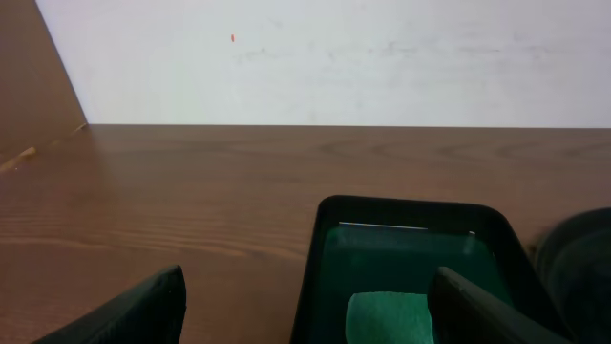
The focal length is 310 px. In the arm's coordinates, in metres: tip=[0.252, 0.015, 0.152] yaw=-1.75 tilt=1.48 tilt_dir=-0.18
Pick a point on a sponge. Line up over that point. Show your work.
Sponge: at (387, 315)
Spot straight below the gripper: below the image
Offset right in the image ~ 0.055 m
Offset up in the image ~ 0.074 m
Image right, in the arm's axes = (cos(yaw), sin(yaw)) = (cos(-1.75), sin(-1.75)) = (-0.178, -0.984)
Image up, in the arm's axes = (-sin(yaw), cos(yaw)) = (0.984, -0.178)
Move = offset right * image right + offset up * image up = 0.055 * (-0.178, -0.984) + 0.074 * (0.984, -0.178) = (0.063, -0.067) m
Target = tip + move = (0.252, 0.015) + (0.063, -0.067) = (0.315, -0.052) m
Distance to move = sqrt(0.063**2 + (-0.067)**2) = 0.092 m
Already lined up (within 0.02 m)? 0.092 >= 0.02, so no
